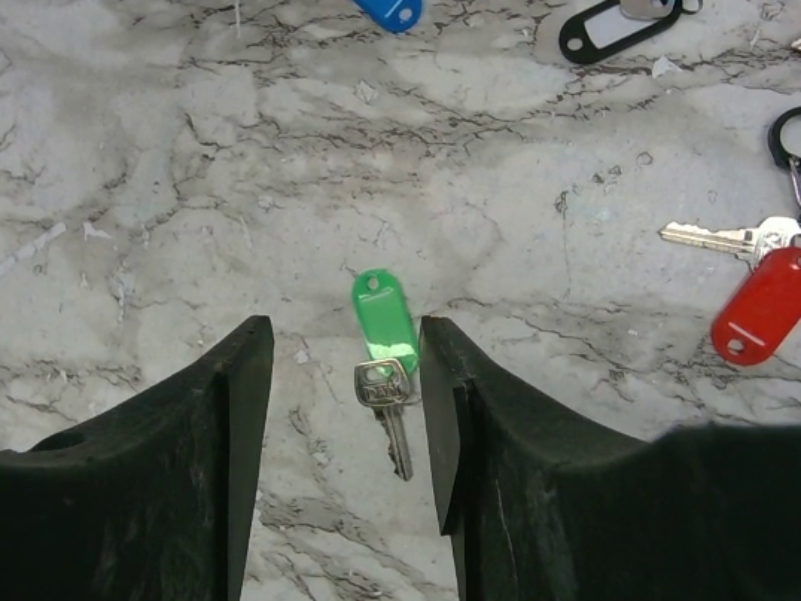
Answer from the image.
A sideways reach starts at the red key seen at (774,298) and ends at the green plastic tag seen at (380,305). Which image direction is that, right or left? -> left
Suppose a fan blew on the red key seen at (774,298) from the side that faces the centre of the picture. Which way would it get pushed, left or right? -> right
